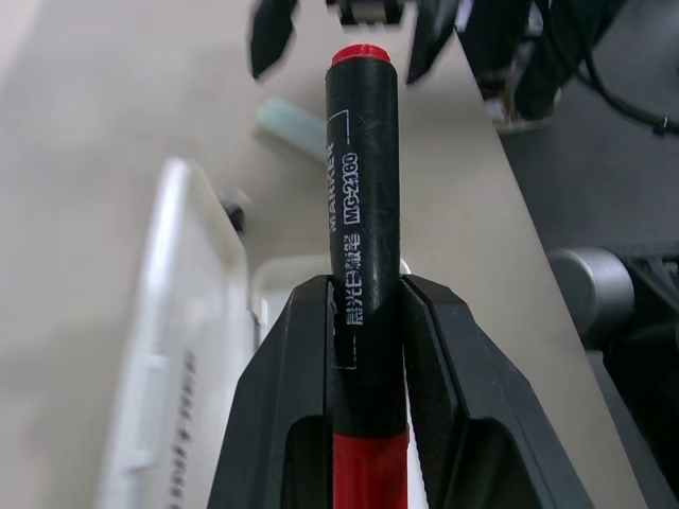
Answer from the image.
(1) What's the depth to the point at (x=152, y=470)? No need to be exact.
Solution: 11 cm
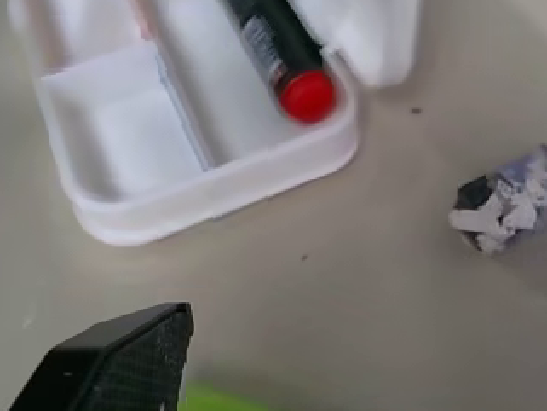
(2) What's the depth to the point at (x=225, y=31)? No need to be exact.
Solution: 24 cm
